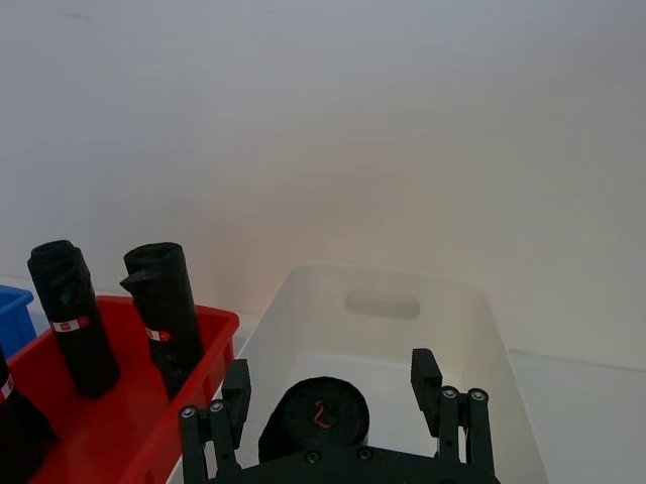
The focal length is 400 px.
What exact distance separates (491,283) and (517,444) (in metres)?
0.216

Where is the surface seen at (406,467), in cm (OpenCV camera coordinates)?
(2.4, 6.3, 11.0)

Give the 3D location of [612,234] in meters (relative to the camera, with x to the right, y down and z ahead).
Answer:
(0.287, -0.008, 0.388)

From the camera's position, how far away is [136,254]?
0.334 m

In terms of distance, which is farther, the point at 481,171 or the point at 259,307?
the point at 259,307

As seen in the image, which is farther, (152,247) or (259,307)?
(259,307)

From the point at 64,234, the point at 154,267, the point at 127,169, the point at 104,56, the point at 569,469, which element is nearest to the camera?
the point at 154,267

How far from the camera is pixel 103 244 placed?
1.773ft

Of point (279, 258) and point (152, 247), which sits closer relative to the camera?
point (152, 247)

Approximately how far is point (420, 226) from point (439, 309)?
9.0cm

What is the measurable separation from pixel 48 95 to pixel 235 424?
495mm

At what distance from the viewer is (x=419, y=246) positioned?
44.0 cm

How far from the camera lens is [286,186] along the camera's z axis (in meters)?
0.446

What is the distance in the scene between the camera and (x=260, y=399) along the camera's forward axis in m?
0.341

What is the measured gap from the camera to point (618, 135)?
0.352 meters

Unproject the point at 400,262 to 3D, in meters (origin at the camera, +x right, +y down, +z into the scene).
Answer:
(0.090, 0.023, 0.454)

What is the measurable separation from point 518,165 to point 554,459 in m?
0.270

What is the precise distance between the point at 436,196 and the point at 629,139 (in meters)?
0.173

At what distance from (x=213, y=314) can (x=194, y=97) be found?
0.765 feet

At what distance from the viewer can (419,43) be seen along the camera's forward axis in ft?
1.174

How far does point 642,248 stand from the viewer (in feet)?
1.273

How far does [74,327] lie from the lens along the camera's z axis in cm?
36.1

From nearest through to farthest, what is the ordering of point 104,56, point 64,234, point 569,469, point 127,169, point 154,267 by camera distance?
point 154,267 → point 569,469 → point 104,56 → point 127,169 → point 64,234
